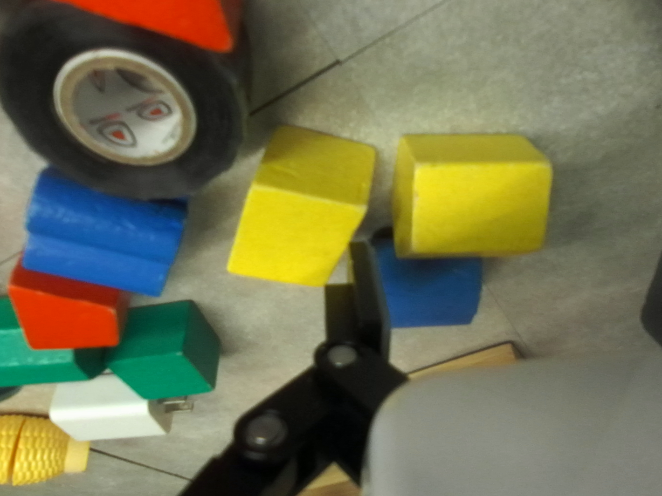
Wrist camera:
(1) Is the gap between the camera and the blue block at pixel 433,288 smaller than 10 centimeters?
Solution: no
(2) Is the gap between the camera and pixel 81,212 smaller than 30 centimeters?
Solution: yes
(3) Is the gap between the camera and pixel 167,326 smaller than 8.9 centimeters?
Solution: no
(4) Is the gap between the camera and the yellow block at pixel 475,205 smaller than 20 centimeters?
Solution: yes
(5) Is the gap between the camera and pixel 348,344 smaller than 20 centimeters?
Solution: yes
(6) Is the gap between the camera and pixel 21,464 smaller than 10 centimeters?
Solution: no
